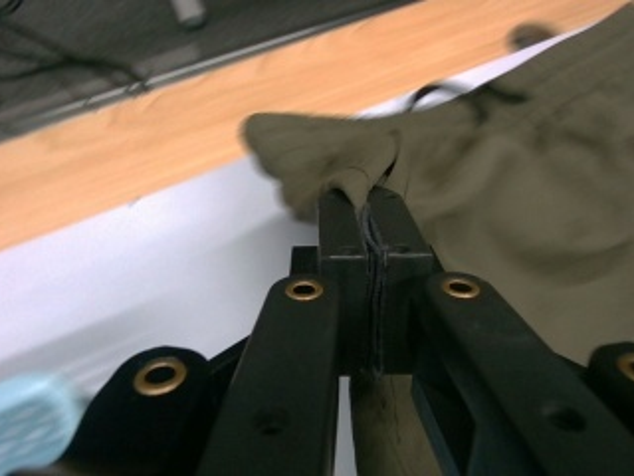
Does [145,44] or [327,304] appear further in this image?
[145,44]

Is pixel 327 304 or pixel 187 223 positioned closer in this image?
pixel 327 304

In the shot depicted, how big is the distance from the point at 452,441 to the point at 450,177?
0.214 m

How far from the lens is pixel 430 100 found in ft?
0.994

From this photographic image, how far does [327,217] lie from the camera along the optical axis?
10.5cm

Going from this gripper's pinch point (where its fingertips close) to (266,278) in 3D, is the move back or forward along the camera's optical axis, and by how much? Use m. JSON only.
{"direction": "forward", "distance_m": 0.151}

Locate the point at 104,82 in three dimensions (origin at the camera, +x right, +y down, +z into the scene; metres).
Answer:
(-0.581, -0.425, 1.179)

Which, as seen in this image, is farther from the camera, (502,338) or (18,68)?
(18,68)

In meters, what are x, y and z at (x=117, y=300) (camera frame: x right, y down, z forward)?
(-0.117, 0.037, 0.255)

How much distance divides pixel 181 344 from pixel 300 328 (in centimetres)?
19.7

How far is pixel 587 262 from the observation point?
0.249 meters

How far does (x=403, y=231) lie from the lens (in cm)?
9.5

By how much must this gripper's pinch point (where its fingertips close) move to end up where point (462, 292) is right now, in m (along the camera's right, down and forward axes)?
(0.015, 0.008, -0.032)

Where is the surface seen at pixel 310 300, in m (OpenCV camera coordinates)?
(-0.001, 0.011, 0.076)

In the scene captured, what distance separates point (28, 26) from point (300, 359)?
1579mm

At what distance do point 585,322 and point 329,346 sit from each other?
0.749 ft

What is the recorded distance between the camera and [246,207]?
0.281m

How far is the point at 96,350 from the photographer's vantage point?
0.243 metres

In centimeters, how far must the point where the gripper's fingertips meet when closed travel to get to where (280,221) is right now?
17.1

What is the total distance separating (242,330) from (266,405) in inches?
7.94

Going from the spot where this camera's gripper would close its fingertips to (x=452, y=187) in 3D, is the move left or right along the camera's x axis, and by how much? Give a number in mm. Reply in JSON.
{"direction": "right", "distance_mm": 69}

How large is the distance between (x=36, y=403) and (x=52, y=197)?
0.187 meters

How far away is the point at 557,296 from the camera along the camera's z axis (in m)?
0.242

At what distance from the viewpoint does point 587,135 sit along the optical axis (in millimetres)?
289

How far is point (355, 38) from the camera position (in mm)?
367

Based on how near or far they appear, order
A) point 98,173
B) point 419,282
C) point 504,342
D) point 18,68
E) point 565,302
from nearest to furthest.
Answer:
point 504,342 → point 419,282 → point 565,302 → point 98,173 → point 18,68

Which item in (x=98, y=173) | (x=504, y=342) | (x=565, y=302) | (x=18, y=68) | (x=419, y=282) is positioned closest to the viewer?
(x=504, y=342)
